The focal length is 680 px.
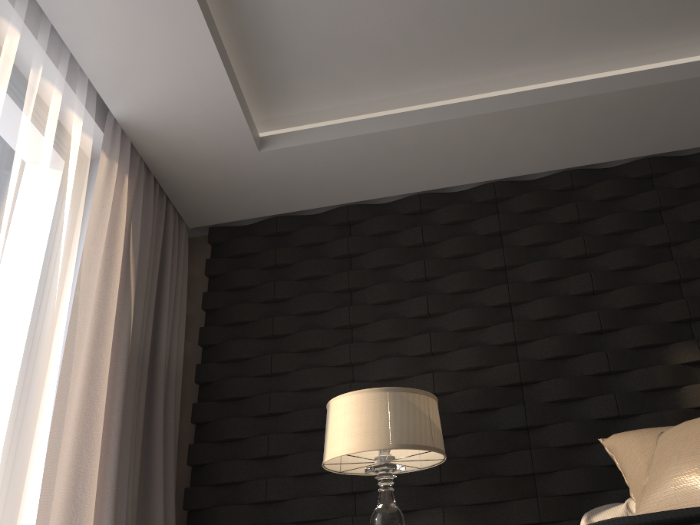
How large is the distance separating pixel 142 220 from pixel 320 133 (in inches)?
36.4

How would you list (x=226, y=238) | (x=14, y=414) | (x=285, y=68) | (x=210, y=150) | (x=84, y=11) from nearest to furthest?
1. (x=14, y=414)
2. (x=84, y=11)
3. (x=285, y=68)
4. (x=210, y=150)
5. (x=226, y=238)

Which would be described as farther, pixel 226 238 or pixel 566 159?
pixel 226 238

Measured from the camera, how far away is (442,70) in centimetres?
304

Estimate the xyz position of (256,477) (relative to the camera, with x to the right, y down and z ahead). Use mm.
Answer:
(-424, 991, 3186)

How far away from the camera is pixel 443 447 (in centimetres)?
249

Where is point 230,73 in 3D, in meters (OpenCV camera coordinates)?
(-0.49, -0.78, 2.88)

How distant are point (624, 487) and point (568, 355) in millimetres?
604

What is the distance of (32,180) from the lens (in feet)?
8.12

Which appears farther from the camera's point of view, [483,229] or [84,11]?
[483,229]

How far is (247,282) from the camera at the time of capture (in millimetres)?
3651

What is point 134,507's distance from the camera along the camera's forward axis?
9.37 feet

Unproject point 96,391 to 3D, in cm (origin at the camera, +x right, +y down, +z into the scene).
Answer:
(-94, 49, 268)

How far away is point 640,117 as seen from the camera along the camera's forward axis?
120 inches

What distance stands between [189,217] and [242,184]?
453 millimetres

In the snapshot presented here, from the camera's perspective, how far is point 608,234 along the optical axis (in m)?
3.20

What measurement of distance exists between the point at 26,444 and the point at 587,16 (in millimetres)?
2637

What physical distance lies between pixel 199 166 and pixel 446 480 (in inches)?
73.8

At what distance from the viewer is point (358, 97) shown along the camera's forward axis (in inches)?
126

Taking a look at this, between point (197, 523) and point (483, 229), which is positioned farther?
point (483, 229)

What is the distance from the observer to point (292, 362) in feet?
11.1

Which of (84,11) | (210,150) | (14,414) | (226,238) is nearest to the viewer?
(14,414)

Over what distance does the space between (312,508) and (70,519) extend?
0.99 metres
